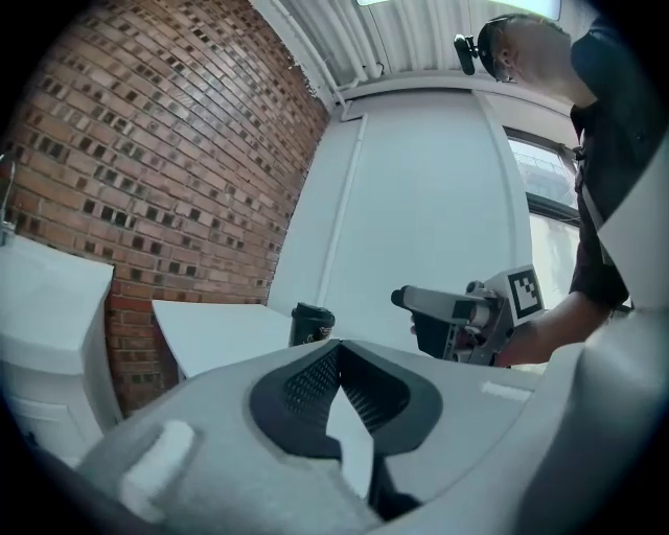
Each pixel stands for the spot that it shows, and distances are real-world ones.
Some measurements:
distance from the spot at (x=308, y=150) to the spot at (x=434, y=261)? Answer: 115.3 centimeters
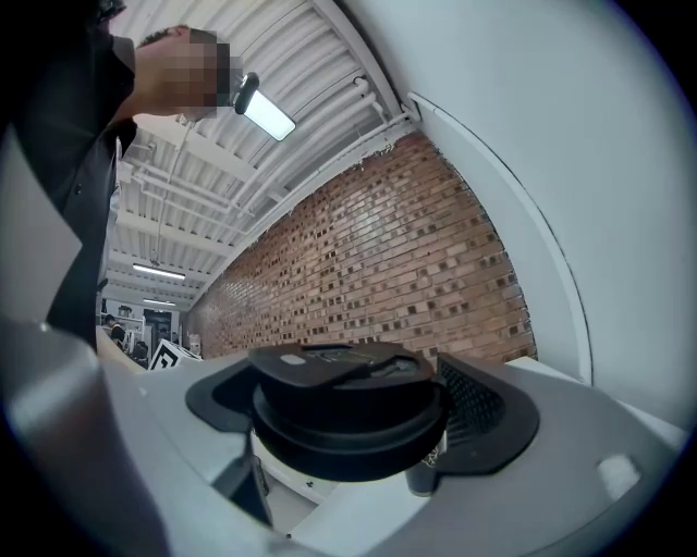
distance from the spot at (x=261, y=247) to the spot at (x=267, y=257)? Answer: 25.4 centimeters
